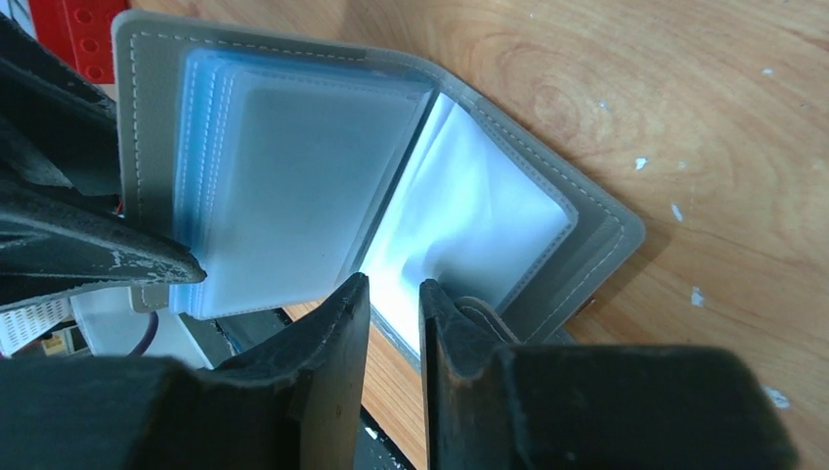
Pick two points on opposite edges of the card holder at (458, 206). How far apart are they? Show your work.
Real size ≈ 12.8 cm
Edges: (121, 158), (640, 223)
Size in the image = √((640 − 121)² + (223 − 158)²) = 523 px
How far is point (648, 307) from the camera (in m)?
0.108
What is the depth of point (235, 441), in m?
0.049
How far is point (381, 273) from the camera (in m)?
0.169
